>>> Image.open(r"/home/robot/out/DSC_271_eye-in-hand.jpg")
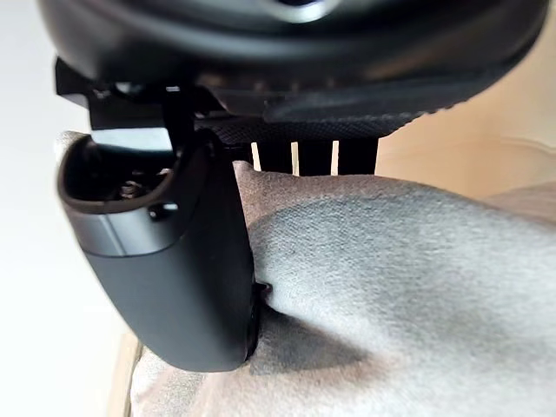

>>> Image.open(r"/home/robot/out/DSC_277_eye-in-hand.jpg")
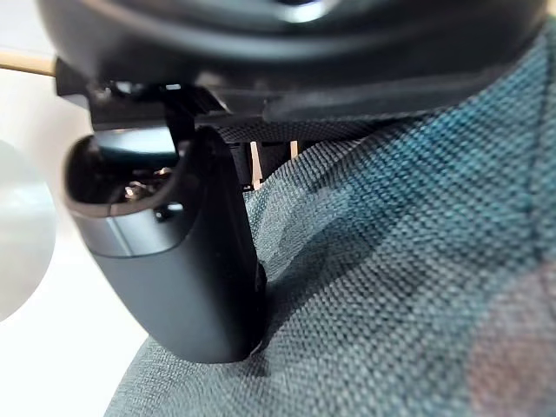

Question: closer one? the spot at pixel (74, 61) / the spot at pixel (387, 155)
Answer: the spot at pixel (74, 61)

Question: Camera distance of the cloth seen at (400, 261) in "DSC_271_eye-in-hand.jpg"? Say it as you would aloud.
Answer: seventy-five millimetres

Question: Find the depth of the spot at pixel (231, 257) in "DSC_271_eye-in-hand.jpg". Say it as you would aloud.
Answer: sixty-nine millimetres

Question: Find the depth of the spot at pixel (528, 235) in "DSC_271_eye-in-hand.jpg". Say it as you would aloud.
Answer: sixty-nine millimetres

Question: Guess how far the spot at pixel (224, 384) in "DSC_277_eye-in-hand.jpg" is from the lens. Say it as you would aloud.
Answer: seventy-three millimetres

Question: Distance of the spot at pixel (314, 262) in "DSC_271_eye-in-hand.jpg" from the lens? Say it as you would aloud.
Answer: seventy-seven millimetres

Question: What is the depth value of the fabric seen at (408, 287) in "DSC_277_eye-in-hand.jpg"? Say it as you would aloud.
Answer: fifty-six millimetres

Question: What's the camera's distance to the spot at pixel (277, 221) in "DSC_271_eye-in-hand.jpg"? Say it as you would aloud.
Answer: eighty millimetres

